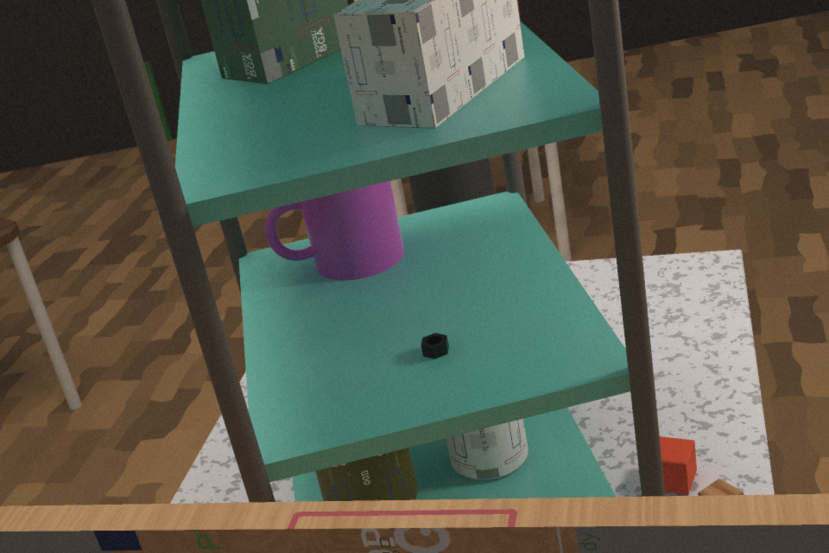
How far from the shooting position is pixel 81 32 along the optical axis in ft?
12.914

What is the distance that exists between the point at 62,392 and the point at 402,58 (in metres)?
2.118

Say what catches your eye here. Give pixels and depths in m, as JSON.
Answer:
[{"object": "cube", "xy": [678, 464], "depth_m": 0.962}, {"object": "nut", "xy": [434, 346], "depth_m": 0.839}]

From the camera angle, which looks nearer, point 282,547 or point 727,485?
point 282,547

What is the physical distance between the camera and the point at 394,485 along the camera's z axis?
3.188 feet

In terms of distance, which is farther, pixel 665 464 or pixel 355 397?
pixel 665 464

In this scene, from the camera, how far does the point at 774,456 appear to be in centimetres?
195.1

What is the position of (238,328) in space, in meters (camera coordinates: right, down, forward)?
(-0.433, 0.129, 2.727)

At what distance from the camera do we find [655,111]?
3506 mm

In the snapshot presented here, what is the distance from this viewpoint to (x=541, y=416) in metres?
1.092

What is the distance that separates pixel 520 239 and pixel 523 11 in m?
3.172

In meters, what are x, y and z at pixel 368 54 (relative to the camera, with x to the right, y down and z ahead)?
(-0.029, -0.142, 0.706)

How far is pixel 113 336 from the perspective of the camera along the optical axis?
2.811 m

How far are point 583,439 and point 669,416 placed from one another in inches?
3.82

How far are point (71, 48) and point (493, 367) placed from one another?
11.509ft

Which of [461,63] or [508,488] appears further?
[508,488]

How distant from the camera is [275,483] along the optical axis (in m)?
1.098

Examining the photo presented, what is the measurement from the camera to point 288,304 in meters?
0.964
